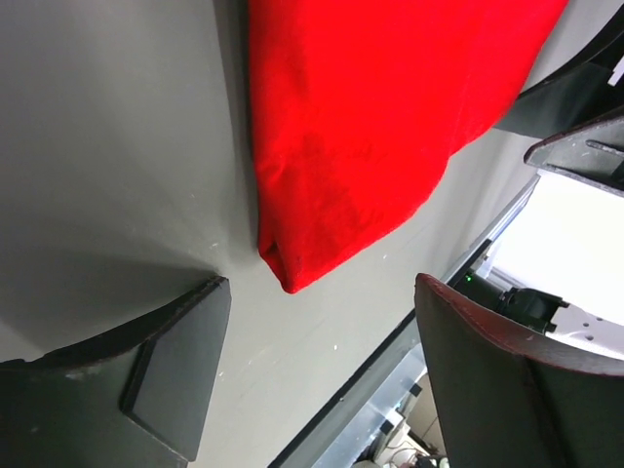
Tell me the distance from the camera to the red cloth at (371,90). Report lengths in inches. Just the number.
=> 5.4
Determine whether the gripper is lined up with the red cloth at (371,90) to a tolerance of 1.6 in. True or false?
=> false
